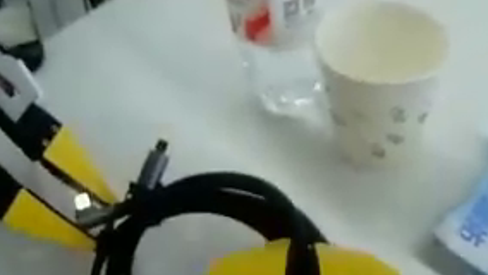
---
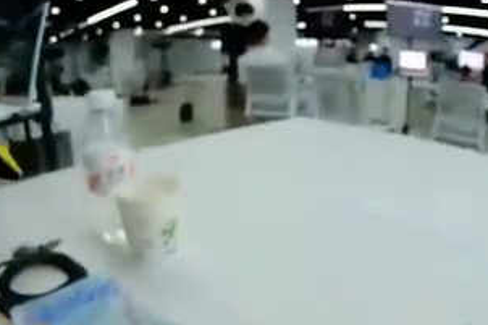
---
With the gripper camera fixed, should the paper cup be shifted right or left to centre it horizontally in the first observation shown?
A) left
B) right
A
